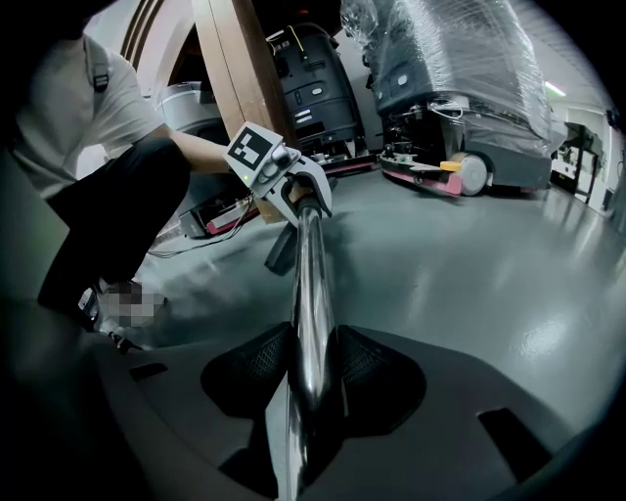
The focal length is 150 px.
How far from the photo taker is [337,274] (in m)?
0.24

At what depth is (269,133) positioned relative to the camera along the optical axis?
17.8 centimetres

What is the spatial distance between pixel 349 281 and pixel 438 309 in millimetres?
129

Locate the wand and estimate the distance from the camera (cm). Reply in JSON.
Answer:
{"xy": [307, 322], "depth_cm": 9.8}

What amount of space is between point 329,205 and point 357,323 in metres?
0.18

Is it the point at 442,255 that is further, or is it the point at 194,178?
the point at 194,178

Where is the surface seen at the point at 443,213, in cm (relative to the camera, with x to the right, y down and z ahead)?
(32.8, -9.5, 29.8)

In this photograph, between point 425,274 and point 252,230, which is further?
point 252,230

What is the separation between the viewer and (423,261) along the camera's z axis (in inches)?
8.22

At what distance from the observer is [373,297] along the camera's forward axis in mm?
188

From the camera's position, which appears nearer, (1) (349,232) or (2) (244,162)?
(2) (244,162)

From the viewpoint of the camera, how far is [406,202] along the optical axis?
0.39 metres

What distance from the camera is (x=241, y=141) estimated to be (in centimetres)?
17.4

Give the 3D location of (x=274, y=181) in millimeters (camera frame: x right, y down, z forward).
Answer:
(-65, -116, 228)

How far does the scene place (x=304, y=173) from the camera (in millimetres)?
230

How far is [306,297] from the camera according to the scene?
0.357 ft

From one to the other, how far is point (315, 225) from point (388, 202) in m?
0.37

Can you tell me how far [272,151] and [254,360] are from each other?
0.24 m
